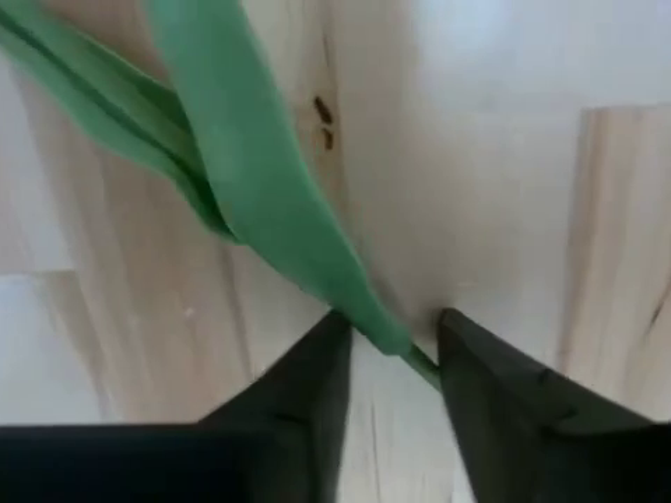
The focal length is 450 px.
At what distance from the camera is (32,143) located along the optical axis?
85 millimetres

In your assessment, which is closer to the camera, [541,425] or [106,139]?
[541,425]

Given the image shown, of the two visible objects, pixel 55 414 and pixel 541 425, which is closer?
pixel 541 425

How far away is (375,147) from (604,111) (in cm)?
4.5

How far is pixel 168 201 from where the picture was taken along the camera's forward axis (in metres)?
0.09

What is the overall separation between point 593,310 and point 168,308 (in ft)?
0.32

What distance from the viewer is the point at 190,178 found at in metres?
0.09

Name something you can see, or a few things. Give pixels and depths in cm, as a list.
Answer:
- broad leaf (246,166): 8.5 cm
- thin green stem (417,359): 10.4 cm

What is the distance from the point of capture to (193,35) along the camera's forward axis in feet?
0.25

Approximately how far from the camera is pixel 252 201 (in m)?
0.09

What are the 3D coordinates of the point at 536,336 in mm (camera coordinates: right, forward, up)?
(47, 105, -20)

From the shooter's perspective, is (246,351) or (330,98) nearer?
(330,98)

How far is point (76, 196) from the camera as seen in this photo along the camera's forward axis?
0.292ft

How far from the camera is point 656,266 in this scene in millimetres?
98

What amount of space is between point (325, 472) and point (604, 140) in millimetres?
80

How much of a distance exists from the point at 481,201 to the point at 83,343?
92 mm

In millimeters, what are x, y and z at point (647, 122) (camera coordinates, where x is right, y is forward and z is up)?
(61, 86, 25)

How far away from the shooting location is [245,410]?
0.200ft
